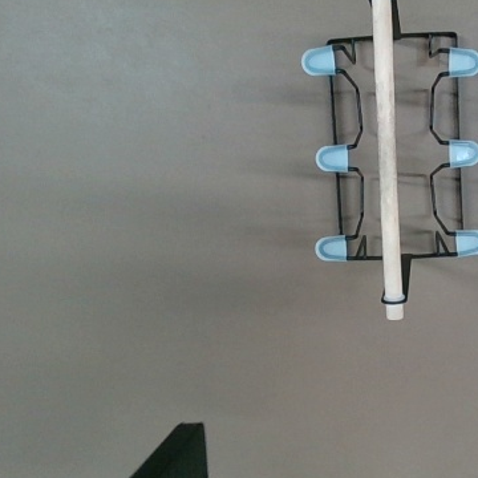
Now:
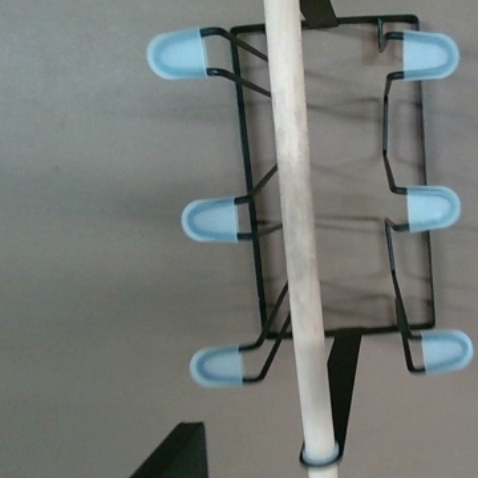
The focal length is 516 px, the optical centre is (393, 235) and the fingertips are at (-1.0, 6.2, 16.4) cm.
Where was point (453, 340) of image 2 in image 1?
[475, 236]
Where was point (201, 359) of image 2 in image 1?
[321, 243]
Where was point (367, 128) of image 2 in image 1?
[419, 110]
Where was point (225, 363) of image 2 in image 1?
[336, 246]
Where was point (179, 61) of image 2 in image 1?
[320, 65]
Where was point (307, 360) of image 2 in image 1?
[390, 248]
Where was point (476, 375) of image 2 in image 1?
out of view
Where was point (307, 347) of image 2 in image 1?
[391, 243]
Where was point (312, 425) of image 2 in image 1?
[392, 273]
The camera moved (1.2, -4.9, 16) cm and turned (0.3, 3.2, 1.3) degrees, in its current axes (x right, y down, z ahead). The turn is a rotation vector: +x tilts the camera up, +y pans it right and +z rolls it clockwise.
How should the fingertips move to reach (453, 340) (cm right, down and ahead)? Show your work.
Same point in image 1: (475, 236)
Lens distortion: small
With the camera's turn undone = (475, 236) rotated by (-0.3, -3.2, -1.3) degrees = (446, 237)
Disparity in y = 237 - 340 = -103 px
Pixels from centre = 237 - 235 = 2 px
Depth = (focal length * move down - pixels from centre * move ahead) / disparity = (516 * (-4.9) - 2 * 16) / (-103) = (-2528.4 - 32) / (-103) = -2560.4 / (-103) = 24.9 cm
Right of the camera = (x - centre x) * depth / focal length = (453 - 393) * 24.9 / 516 = 2.9 cm
Down from the camera = (y - centre y) * depth / focal length = (340 - 235) * 24.9 / 516 = 5.1 cm
Offset = (right, down, depth) - fingertips = (2.9, 5.1, 24.9) - (-1.0, 6.2, 16.4) = (3.9, -1.1, 8.5) cm
Is that point where the fingertips would close? no
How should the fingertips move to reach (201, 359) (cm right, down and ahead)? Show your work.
Same point in image 1: (321, 243)
Lens distortion: small
With the camera's turn undone = (321, 243) rotated by (-0.3, -3.2, -1.3) degrees = (292, 248)
Disparity in y = 248 - 359 = -111 px
Pixels from centre = 248 - 235 = 13 px
Depth = (focal length * move down - pixels from centre * move ahead) / disparity = (516 * (-4.9) - 13 * 16) / (-111) = (-2528.4 - 208) / (-111) = -2736.4 / (-111) = 24.7 cm
Right of the camera = (x - centre x) * depth / focal length = (201 - 393) * 24.7 / 516 = -9.2 cm
Down from the camera = (y - centre y) * depth / focal length = (359 - 235) * 24.7 / 516 = 5.9 cm
Offset = (right, down, depth) - fingertips = (-9.2, 5.9, 24.7) - (-1.0, 6.2, 16.4) = (-8.2, -0.3, 8.3) cm
Is that point where the fingertips would close? no
